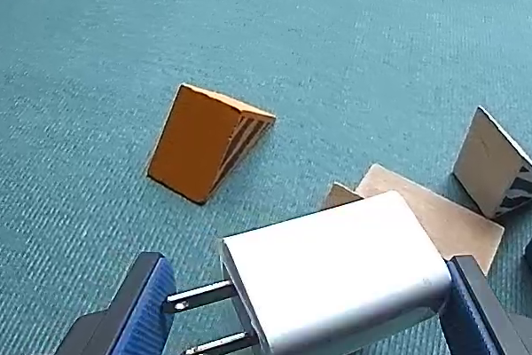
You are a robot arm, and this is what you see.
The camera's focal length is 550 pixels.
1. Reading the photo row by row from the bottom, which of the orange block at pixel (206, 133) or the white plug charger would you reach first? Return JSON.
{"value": "the white plug charger"}
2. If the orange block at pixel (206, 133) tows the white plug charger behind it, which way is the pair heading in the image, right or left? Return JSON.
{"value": "left"}
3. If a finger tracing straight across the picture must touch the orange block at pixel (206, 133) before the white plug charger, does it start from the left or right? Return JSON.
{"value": "left"}
